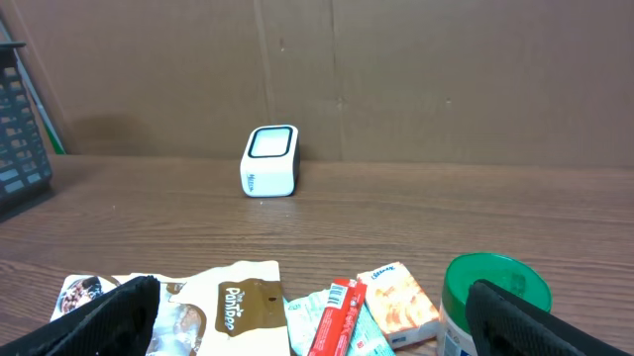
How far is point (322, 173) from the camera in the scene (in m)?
0.609

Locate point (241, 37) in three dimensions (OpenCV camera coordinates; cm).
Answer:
(-13.9, -26.7, 61.1)

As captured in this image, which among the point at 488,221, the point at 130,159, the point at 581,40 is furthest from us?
the point at 130,159

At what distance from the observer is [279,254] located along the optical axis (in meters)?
0.403

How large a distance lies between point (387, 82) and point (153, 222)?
1.497 feet

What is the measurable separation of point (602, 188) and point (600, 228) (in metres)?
0.117

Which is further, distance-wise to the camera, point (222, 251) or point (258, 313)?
point (222, 251)

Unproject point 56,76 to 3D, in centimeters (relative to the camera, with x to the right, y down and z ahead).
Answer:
(-65.8, -25.7, 81.3)

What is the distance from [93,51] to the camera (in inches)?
29.22

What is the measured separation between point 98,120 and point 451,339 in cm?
93.5

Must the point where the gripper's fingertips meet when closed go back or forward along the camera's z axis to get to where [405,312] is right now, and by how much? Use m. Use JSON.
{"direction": "forward", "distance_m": 0.182}

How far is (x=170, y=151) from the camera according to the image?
31.41 inches

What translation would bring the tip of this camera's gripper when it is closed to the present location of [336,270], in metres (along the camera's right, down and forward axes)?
(0.025, 0.072, 0.272)

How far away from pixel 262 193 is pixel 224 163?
209mm

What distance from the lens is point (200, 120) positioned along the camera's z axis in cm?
72.6

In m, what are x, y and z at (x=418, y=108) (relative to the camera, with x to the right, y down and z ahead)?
(0.185, -0.122, 0.569)

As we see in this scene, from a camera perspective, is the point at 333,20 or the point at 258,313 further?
the point at 333,20

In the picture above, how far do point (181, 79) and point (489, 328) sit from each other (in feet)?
2.431

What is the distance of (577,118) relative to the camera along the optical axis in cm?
50.1

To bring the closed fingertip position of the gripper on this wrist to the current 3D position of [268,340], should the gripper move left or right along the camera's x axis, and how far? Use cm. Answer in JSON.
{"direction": "left", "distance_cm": 3.8}

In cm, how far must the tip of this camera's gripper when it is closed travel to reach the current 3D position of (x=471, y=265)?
18.5

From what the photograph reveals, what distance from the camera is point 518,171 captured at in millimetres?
537

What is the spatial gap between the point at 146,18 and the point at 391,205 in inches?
24.40

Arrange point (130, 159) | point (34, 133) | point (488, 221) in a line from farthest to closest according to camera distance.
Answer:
1. point (130, 159)
2. point (34, 133)
3. point (488, 221)

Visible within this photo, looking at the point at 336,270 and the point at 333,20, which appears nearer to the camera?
the point at 336,270

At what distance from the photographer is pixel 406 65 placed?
543 millimetres

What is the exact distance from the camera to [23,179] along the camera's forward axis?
57.2cm
